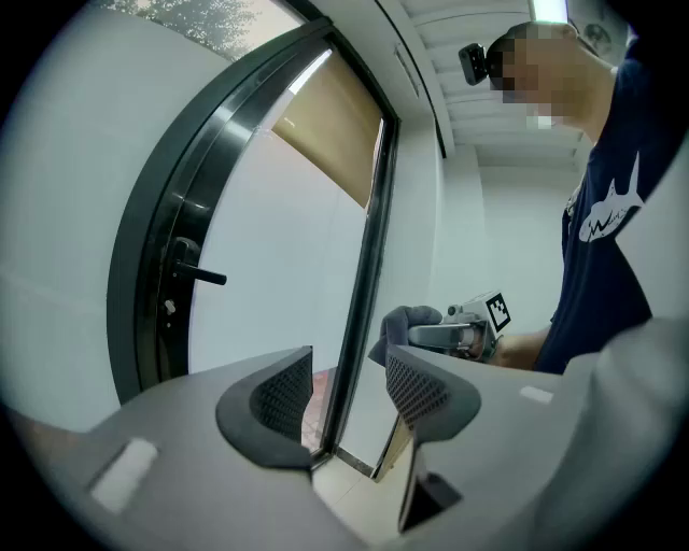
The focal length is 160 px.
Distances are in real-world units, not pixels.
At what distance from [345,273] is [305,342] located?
35.9 centimetres

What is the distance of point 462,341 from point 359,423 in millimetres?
1004

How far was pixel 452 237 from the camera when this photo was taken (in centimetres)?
124.5

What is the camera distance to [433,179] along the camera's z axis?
0.891 metres

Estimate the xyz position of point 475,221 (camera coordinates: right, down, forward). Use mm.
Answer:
(1139, -457, 1180)

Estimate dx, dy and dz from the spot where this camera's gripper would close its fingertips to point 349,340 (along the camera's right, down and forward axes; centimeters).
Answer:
(0.9, 31.7, 73.5)

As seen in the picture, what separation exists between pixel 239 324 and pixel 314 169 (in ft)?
1.966

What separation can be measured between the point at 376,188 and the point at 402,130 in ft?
2.424

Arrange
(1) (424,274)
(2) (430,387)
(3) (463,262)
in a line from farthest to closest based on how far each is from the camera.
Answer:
(3) (463,262)
(1) (424,274)
(2) (430,387)

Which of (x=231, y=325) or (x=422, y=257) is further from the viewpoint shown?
(x=422, y=257)

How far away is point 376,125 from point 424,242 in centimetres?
85.0

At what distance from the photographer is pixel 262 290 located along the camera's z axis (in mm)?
463

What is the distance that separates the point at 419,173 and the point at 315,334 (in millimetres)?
1150

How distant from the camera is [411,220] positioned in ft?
2.968

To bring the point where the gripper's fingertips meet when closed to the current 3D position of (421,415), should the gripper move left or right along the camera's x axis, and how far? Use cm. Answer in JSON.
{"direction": "right", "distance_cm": 3.6}

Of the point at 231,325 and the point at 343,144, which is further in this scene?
the point at 343,144

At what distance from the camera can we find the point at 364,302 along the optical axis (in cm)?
88.3

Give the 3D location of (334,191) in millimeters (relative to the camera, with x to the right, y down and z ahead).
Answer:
(-51, -352, 654)

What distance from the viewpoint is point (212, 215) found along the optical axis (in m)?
0.323

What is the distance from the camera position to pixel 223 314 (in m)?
0.375

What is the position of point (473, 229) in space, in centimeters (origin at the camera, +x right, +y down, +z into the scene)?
(110.2, -37.5, 117.9)

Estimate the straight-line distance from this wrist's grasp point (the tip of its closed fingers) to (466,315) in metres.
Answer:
0.224

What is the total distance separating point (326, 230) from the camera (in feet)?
2.139

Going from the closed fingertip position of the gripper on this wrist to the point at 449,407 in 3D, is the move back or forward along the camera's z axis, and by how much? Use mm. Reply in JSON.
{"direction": "back", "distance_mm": 57}

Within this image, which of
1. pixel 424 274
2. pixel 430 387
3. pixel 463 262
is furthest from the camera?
pixel 463 262

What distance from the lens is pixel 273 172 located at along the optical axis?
0.438m

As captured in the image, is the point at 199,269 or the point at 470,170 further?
the point at 470,170
